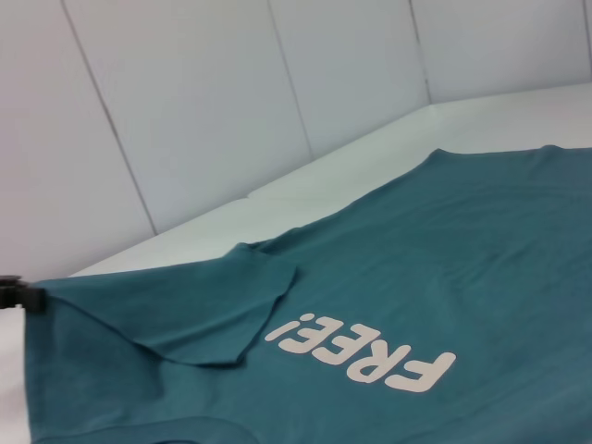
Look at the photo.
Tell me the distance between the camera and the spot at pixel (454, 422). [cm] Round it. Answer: about 33 cm
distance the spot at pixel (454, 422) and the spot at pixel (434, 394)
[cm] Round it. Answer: about 3 cm
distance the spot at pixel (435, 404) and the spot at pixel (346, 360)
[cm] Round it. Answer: about 9 cm
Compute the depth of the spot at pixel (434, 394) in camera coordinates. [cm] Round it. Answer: about 36 cm
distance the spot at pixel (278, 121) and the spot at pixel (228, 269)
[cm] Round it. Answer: about 60 cm
